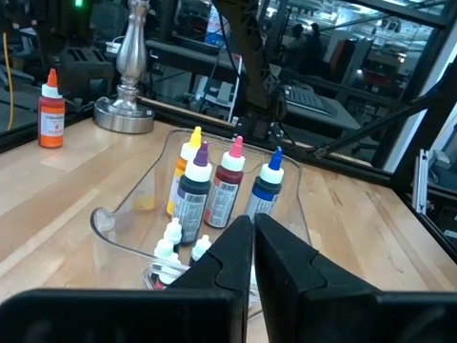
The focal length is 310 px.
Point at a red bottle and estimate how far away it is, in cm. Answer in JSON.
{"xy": [229, 174], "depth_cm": 37.7}
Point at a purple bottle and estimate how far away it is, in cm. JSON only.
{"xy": [194, 185], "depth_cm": 33.3}
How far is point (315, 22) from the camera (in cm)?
227.6
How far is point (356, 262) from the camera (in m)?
0.42
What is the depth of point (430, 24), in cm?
170.5
